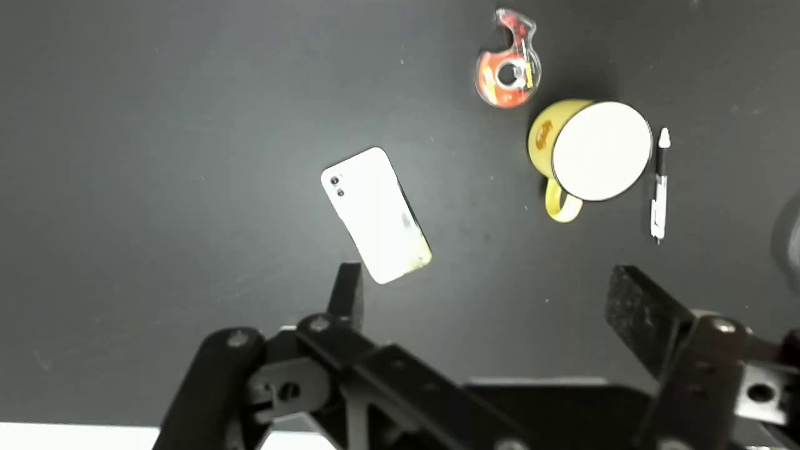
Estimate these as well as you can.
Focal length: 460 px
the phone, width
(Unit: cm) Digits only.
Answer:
7.4
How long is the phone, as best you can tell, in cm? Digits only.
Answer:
15.1
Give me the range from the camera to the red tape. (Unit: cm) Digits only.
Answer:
46.2
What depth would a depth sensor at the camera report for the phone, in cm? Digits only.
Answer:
51.5
